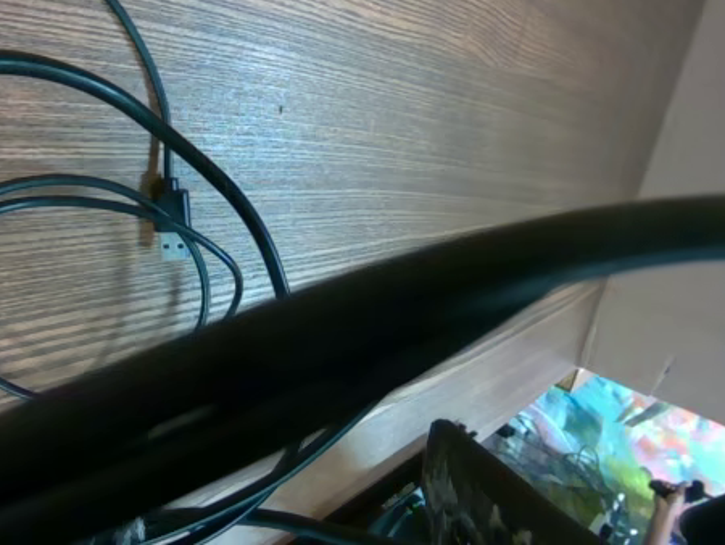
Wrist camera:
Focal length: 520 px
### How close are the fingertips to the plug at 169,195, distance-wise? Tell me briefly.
Close to 13.9 centimetres.

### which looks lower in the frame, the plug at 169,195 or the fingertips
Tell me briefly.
The fingertips are lower in the frame.

